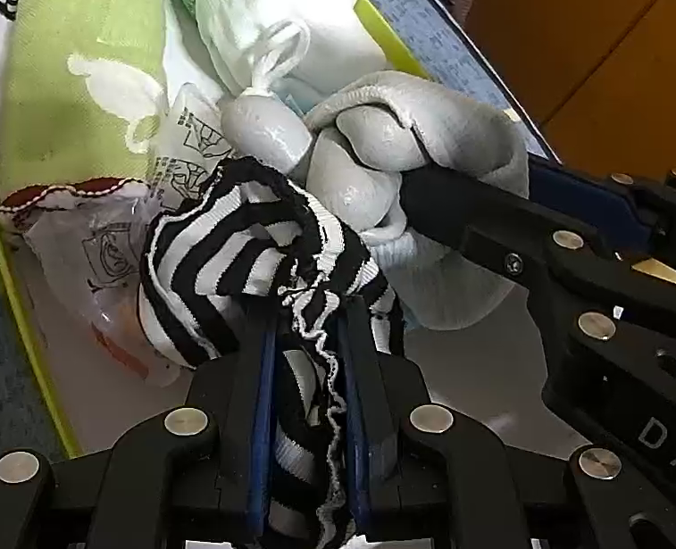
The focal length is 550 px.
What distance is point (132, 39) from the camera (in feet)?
0.486

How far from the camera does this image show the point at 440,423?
8.3 cm

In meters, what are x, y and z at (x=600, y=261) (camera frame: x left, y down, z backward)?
(-0.053, -0.001, -0.102)

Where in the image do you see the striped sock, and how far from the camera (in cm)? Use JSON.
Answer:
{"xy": [251, 263], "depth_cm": 11.1}

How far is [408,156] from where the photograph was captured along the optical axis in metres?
0.123

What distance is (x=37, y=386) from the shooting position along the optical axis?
0.436 feet

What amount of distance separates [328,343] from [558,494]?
5.3 centimetres

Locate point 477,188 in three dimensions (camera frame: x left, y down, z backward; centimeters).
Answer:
(-3.3, -1.9, -12.5)

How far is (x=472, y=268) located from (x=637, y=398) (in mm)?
76

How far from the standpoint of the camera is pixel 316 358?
10.4cm

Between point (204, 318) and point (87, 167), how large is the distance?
0.050 meters

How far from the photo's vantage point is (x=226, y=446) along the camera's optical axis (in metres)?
0.082

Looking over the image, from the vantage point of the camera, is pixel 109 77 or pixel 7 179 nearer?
pixel 7 179

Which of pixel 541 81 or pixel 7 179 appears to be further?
pixel 541 81

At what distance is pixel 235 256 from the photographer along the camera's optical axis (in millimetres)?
112

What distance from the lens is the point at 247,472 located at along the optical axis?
0.077 meters

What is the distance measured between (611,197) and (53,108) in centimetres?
14.8

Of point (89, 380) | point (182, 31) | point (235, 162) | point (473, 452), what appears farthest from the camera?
point (182, 31)
